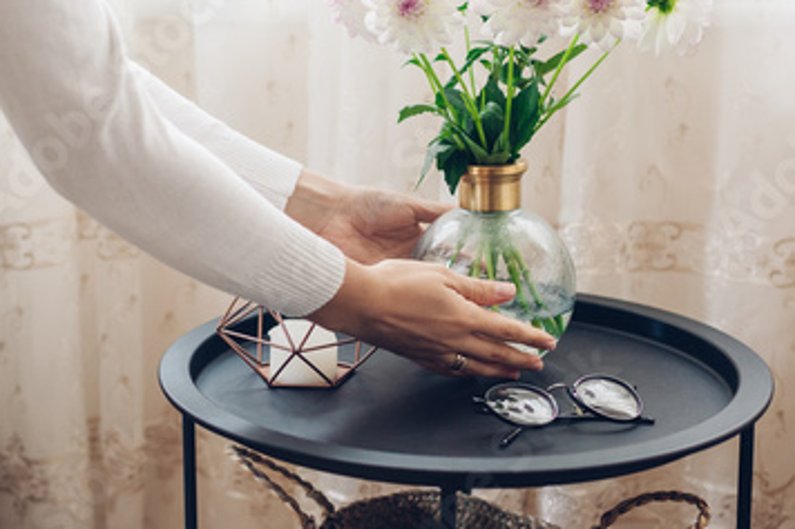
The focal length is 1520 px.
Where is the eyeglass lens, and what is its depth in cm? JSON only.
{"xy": [608, 398], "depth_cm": 109.4}
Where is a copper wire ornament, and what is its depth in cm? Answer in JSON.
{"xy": [255, 344], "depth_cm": 124.1}
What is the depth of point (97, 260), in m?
1.502
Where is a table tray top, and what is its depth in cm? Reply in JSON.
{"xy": [465, 438], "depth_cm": 104.7}
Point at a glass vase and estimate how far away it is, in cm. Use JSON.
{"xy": [505, 248], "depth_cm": 111.4}
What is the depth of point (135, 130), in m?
0.945
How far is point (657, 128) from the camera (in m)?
1.458
